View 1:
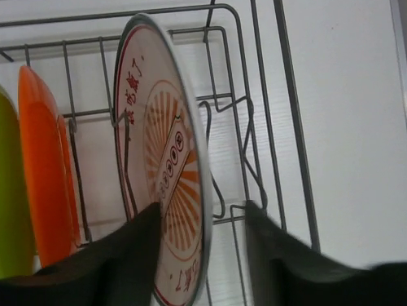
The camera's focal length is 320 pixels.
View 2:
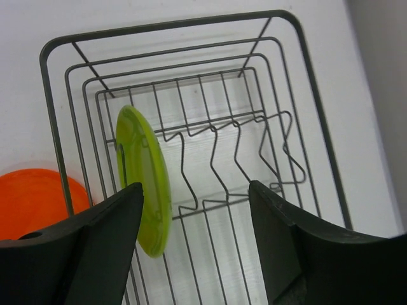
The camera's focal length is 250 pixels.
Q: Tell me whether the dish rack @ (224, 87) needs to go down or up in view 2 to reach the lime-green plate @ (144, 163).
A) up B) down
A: B
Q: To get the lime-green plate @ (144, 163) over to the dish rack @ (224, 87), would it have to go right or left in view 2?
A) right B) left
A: A
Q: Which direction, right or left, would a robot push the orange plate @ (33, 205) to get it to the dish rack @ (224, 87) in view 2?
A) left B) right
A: B
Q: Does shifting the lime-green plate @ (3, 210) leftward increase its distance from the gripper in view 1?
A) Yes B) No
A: A
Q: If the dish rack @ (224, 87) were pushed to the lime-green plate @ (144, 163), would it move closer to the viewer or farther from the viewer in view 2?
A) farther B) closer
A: B
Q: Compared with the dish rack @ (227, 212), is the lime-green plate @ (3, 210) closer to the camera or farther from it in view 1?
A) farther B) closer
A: B
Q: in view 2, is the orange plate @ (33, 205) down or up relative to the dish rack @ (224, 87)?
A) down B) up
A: A
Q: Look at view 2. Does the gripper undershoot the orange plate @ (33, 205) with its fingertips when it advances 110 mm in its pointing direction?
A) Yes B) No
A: B
